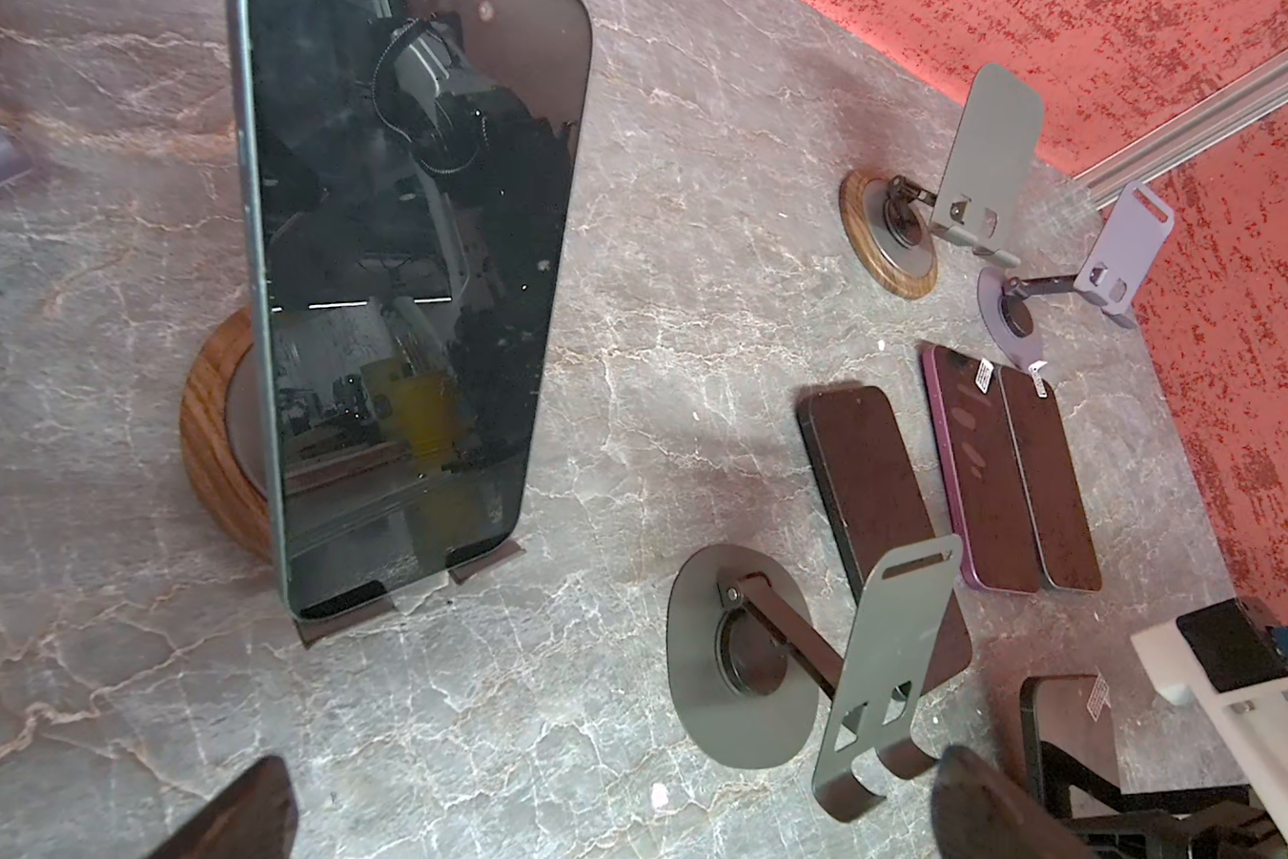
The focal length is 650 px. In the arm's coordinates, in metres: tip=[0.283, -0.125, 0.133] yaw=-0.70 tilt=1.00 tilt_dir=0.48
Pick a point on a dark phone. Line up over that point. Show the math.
Dark phone: pixel (399, 268)
Where the gripper would land: (392, 766)
Offset right in the picture ≈ -0.035 m
Offset up in the picture ≈ 0.092 m
Picture right, in the arm's axes = (cos(yaw), sin(yaw)) = (cos(-0.70), sin(-0.70)) = (0.765, -0.644)
Picture up, in the arm's axes = (-sin(yaw), cos(yaw)) = (0.644, 0.765)
Move = offset right × picture right + offset up × picture up = -0.035 × (0.765, -0.644) + 0.092 × (0.644, 0.765) = (0.032, 0.093) m
Target = tip + move = (0.283, -0.125) + (0.032, 0.093) = (0.315, -0.032) m
Length of the move = √(0.032² + 0.093²) = 0.098 m
Already lined up (within 0.02 m)? 0.098 ≥ 0.02, so no
